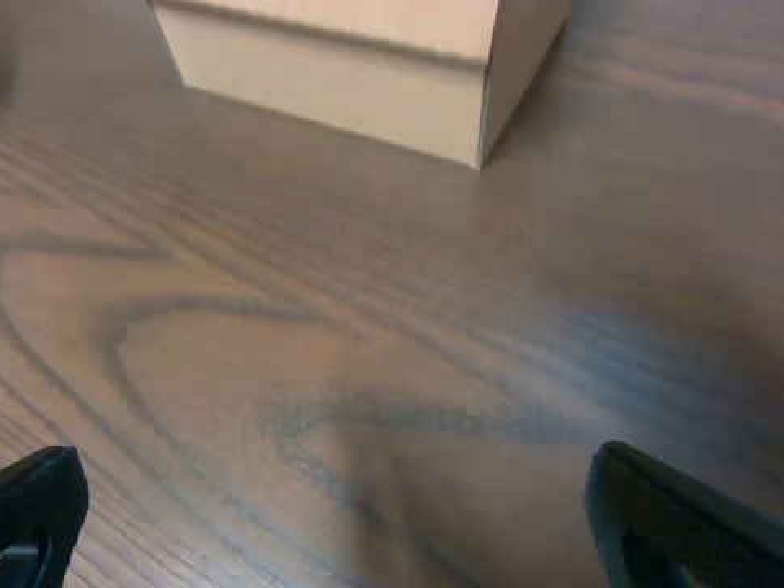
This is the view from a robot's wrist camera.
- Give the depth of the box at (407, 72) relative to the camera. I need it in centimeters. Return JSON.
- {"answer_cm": 22.8}
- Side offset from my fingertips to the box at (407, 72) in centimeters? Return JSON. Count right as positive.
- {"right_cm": 3.2}
